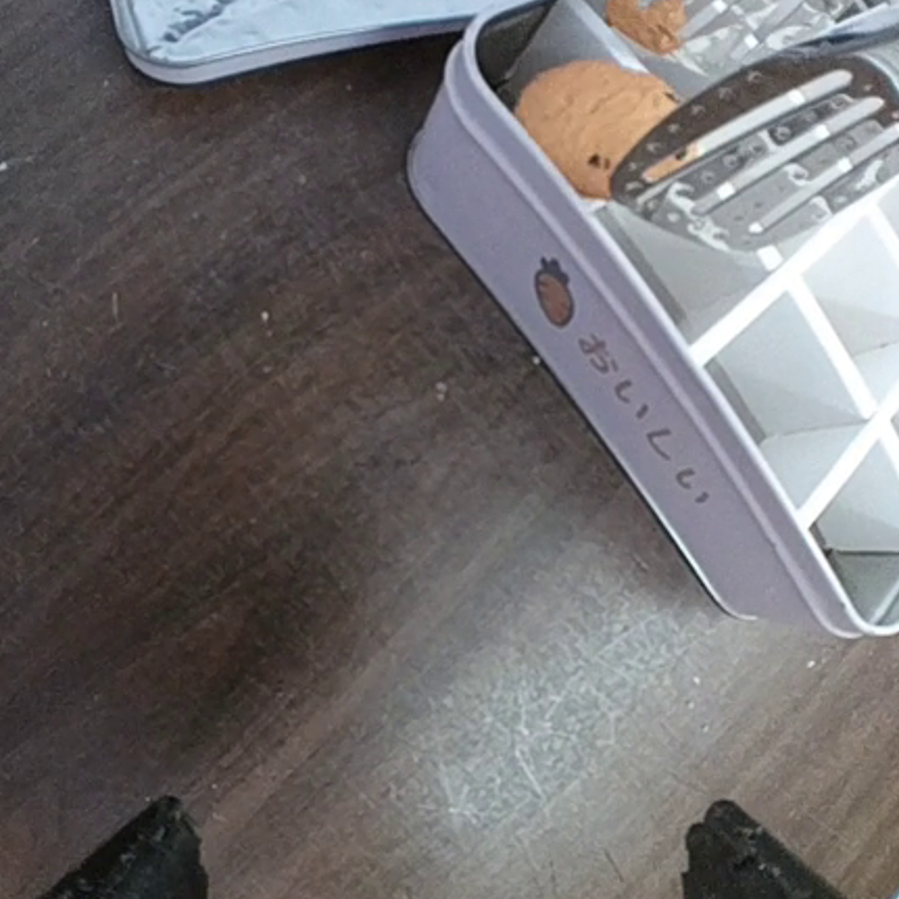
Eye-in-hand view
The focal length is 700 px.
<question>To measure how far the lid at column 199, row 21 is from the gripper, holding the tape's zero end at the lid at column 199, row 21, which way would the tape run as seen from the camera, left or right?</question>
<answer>right</answer>
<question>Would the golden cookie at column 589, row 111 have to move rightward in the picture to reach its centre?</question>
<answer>no</answer>
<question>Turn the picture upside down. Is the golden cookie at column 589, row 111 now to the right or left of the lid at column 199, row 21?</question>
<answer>left</answer>
